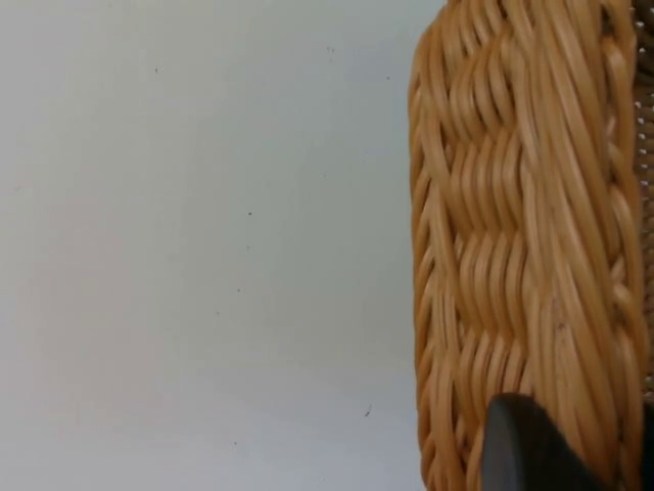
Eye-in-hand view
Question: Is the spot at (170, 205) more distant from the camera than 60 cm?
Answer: No

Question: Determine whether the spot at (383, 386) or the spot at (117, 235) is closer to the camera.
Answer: The spot at (117, 235) is closer to the camera.

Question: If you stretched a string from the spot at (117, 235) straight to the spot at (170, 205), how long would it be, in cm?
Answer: Around 2.5 cm.

